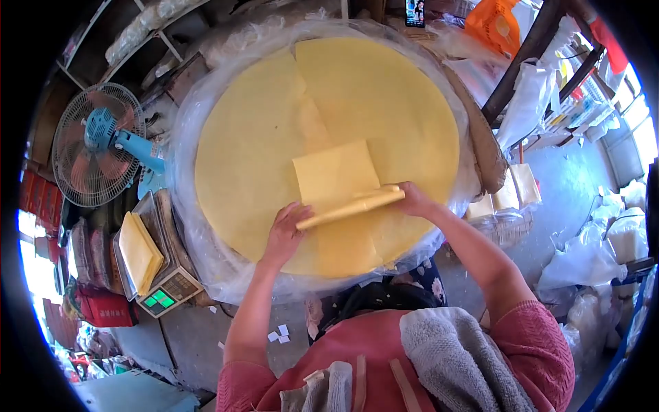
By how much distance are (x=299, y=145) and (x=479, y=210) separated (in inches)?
29.26

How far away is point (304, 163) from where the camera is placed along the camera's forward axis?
1.732 ft

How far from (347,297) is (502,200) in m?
0.803

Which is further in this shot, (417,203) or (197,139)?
(197,139)

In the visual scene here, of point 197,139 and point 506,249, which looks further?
point 506,249

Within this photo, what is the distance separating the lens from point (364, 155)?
51.2 centimetres

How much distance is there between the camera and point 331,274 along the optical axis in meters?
0.461

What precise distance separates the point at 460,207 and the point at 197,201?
2.356 ft

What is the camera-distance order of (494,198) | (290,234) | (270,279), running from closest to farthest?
1. (270,279)
2. (290,234)
3. (494,198)

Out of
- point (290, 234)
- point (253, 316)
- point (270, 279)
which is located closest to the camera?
point (253, 316)

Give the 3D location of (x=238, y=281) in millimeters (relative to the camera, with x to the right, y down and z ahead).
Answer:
(-248, 173, 446)

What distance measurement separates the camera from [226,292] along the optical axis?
42.2 cm

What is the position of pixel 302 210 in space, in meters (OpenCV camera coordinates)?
(-0.086, 0.002, 0.464)

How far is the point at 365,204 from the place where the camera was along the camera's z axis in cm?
36.6

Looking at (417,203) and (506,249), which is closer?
(417,203)

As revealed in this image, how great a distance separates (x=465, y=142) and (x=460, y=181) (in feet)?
0.379

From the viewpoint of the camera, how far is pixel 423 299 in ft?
1.346

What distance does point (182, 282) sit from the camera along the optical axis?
0.436 metres

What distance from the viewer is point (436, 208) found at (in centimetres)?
38.3

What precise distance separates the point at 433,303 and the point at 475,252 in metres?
0.160

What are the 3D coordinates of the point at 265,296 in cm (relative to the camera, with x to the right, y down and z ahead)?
(-14.8, 16.9, 36.9)

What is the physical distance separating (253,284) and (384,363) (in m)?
0.279

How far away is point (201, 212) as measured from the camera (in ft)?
1.645
